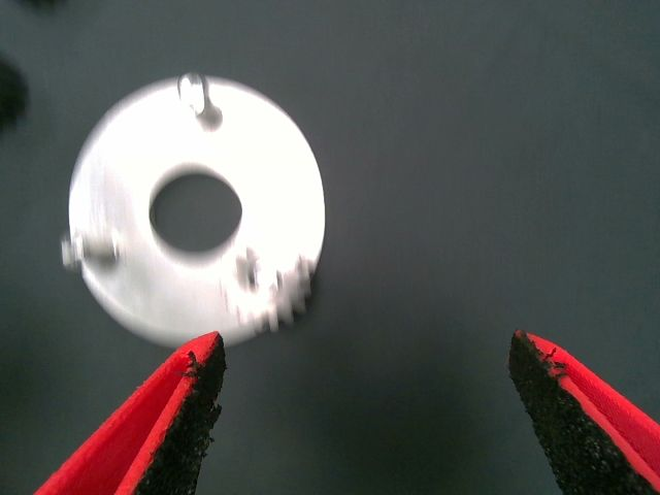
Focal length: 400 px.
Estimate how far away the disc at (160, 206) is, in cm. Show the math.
Physical size ≈ 13.7 cm
Edge pixels: (70, 194), (324, 228)
Apparent size = √((324 − 70)² + (228 − 194)²) = 256 px
Depth = focal length × physical size ÷ apparent size = 400 × 13.7 ÷ 256 = 21.4 cm
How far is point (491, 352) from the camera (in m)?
0.216
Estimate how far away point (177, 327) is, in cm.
20.9
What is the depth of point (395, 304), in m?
0.217
